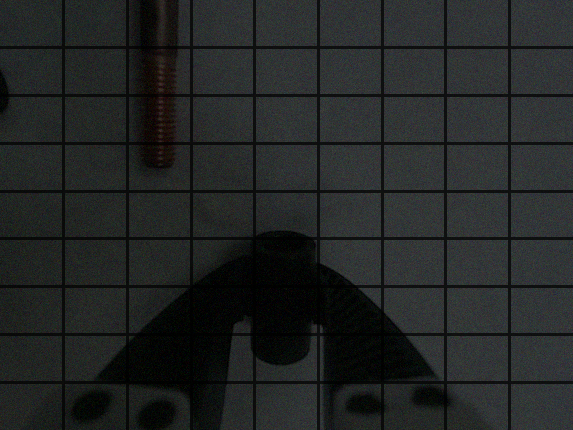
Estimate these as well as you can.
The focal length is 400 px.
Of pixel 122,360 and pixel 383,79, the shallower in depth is pixel 122,360.
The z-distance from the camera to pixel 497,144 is 122mm.
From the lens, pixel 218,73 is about 117mm away.
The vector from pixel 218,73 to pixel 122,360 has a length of 80mm.
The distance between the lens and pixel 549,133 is 122mm.
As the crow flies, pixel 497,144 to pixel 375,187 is 39mm.
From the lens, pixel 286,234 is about 123mm away.
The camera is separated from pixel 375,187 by 123mm.
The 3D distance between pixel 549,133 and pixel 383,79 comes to 53mm.
